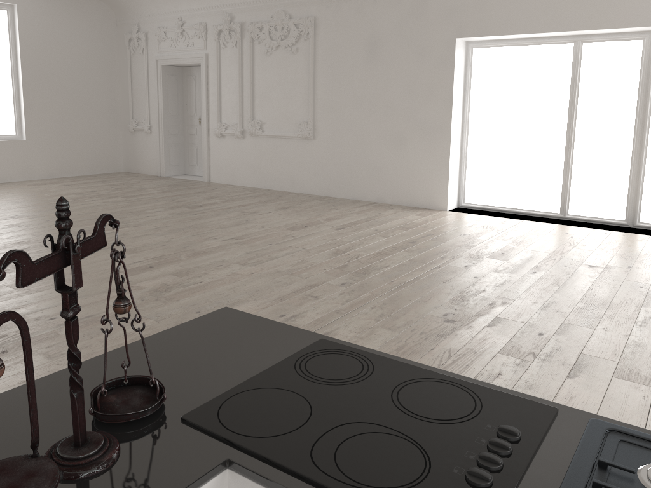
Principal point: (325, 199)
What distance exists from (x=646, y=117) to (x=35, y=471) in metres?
8.16

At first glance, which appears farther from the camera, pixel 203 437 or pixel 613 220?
pixel 613 220

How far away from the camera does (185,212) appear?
27.0 feet

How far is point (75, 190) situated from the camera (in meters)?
10.1

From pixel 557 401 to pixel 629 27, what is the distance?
18.9 ft

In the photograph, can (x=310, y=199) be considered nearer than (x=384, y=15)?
No

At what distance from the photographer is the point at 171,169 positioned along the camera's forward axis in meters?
12.6

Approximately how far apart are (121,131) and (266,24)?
16.3ft

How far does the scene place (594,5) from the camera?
23.7ft

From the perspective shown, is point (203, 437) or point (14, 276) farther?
point (14, 276)

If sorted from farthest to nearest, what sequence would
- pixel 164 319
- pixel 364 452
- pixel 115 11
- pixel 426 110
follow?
pixel 115 11 > pixel 426 110 > pixel 164 319 > pixel 364 452

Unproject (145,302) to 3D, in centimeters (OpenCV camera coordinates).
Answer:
(-141, 82, 442)

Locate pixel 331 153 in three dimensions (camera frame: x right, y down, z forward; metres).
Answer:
(0.11, -0.80, 9.82)

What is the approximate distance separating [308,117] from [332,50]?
4.11ft

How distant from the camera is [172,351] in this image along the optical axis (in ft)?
4.86

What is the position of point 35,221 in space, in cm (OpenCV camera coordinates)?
(-384, 30, 743)

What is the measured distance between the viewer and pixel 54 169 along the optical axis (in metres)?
11.9

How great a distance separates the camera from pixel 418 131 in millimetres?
8824

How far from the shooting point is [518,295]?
4.73m

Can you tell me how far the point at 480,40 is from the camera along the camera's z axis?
28.0 feet

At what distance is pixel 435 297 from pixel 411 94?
4858mm

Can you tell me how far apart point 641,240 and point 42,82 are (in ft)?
36.4

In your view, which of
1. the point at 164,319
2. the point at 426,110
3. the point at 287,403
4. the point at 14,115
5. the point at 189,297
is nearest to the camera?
the point at 287,403
